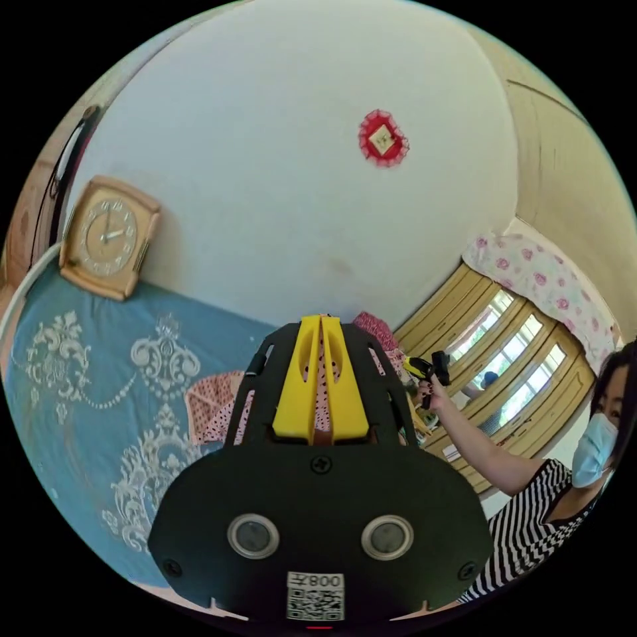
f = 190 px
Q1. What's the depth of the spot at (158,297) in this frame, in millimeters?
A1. Around 547 mm.

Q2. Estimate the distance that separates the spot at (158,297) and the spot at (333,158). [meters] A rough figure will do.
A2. approx 0.84 m

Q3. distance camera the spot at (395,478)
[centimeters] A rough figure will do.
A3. I'd estimate 4 cm.

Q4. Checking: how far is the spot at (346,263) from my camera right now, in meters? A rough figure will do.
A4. Around 0.93 m.

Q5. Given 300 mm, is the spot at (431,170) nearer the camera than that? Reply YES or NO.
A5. NO

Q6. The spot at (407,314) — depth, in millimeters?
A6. About 1694 mm from the camera.

